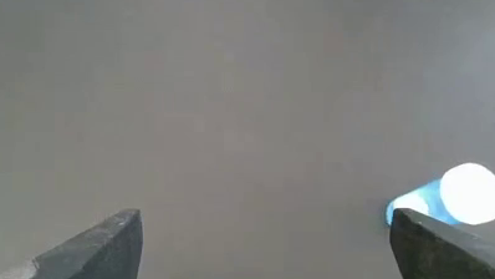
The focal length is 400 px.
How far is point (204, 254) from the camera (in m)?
0.218
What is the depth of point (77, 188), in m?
0.219
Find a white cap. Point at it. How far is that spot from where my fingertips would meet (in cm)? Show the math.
Where the fingertips would meet: at (264, 231), depth: about 11.0 cm
White cap: at (470, 188), depth: about 18.2 cm
Forward = object depth - fingertip depth = 18.2 - 11.0 = 7.2 cm
Right of the fingertips: about 10.1 cm
Down from the fingertips: about -0.6 cm
Total distance = sqrt(forward^2 + right^2 + down^2) = sqrt(7.2^2 + 10.1^2 + (-0.6)^2) = 12.4 cm
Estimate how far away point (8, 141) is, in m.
0.222
